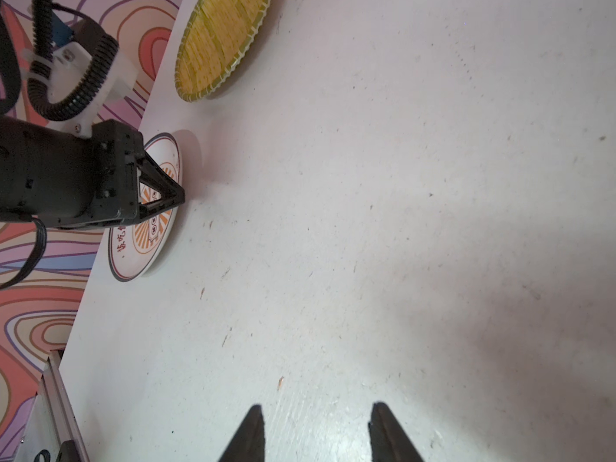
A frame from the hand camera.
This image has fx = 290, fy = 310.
Question: fingertips—the yellow striped plate at (x=223, y=42) distance, in millimeters?
Answer: 391

